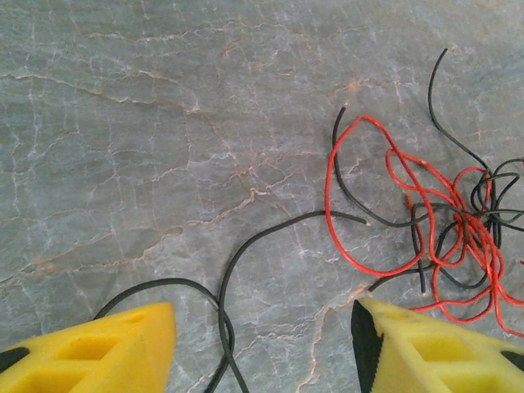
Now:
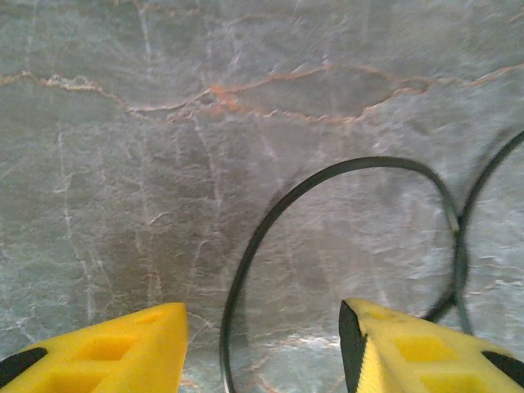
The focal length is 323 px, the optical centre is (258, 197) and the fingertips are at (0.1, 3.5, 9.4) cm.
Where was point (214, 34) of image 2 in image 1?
[32, 228]
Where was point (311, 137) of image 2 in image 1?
[109, 276]
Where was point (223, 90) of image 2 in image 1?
[42, 261]
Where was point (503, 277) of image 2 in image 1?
[260, 333]
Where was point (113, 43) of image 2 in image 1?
out of view
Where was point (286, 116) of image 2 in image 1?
[90, 267]
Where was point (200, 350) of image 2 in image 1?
out of view
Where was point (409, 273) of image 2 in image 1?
[196, 347]
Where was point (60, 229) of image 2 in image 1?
out of view
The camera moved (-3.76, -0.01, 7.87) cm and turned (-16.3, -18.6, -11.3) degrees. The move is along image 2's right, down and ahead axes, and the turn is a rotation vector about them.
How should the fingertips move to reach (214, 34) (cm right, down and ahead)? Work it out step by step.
Match in image 1: (32, 228)
Lens distortion: small
Corrected for the turn = (32, 228) rotated by (16.3, 18.6, 11.3) degrees = (166, 107)
Shift in y = 107 - 34 = 73 px
Pixels from centre = 107 - 197 = -90 px
Depth = (focal length * move down - pixels from centre * move ahead) / shift = (323 * (-0.01) - (-90) * 7.87) / 73 = (-3.23 - (-708.3)) / 73 = 705.07 / 73 = 9.7 cm
Right of the camera = (x - centre x) * depth / focal length = (214 - 258) * 9.7 / 323 = -1.3 cm
Down from the camera = (y - centre y) * depth / focal length = (34 - 197) * 9.7 / 323 = -4.9 cm
Offset = (right, down, depth) - fingertips = (-1.3, -4.9, 9.7) - (0.1, 3.5, 9.4) = (-1.4, -8.4, 0.3) cm
Is that point where the fingertips would close? no
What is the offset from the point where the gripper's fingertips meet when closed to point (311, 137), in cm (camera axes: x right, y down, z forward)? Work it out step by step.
Match in image 1: (109, 276)
Lens distortion: small
Corrected for the turn = (109, 276) rotated by (16.3, 18.6, 11.3) degrees = (222, 162)
Shift in x = 222 - 311 = -89 px
Pixels from centre = 222 - 258 = -36 px
Depth = (focal length * move right - pixels from centre * move ahead) / shift = (323 * (-3.76) - (-36) * 7.87) / (-89) = (-1214.48 - (-283.32)) / (-89) = -931.16 / (-89) = 10.5 cm
Right of the camera = (x - centre x) * depth / focal length = (311 - 258) * 10.5 / 323 = 1.7 cm
Down from the camera = (y - centre y) * depth / focal length = (137 - 197) * 10.5 / 323 = -2.0 cm
Offset = (right, down, depth) - fingertips = (1.7, -2.0, 10.5) - (0.1, 3.5, 9.4) = (1.6, -5.5, 1.1) cm
Is that point where the fingertips would close? no
